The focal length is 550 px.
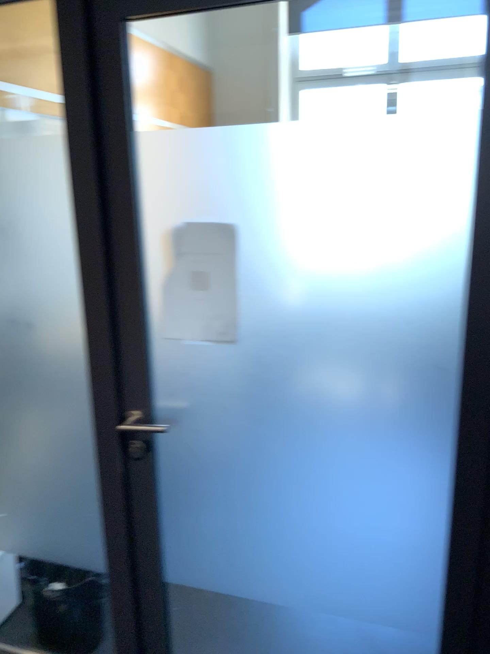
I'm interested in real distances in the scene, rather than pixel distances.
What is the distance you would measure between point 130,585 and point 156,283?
0.92m

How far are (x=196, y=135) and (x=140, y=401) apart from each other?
69 centimetres

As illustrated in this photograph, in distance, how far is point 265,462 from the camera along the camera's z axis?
1.40 metres

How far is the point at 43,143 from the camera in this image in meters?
1.38

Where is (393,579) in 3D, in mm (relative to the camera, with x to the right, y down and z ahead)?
(371, 647, 1363)

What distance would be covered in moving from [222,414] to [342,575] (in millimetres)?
517

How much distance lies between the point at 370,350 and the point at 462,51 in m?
0.63

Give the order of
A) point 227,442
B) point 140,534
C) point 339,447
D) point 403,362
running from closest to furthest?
point 403,362 < point 339,447 < point 227,442 < point 140,534

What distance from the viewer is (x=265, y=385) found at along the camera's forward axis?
1355 millimetres

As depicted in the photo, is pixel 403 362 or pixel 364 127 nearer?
pixel 364 127

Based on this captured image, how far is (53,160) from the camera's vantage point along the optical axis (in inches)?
54.3

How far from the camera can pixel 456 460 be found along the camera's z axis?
123 cm

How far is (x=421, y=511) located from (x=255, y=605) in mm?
1071

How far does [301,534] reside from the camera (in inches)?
55.9

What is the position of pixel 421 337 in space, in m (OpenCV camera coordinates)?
(0.39, 0.04, 1.21)

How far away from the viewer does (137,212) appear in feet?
4.44

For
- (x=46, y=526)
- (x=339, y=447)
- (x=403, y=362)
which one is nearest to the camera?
(x=403, y=362)

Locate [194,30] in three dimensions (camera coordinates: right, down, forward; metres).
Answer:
(-0.41, -2.36, 4.48)

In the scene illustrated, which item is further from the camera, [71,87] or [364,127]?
[71,87]

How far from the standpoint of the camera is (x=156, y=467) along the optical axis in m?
1.51

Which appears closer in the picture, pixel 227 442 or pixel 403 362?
pixel 403 362

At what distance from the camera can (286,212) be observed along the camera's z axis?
123cm

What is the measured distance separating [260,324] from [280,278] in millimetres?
126
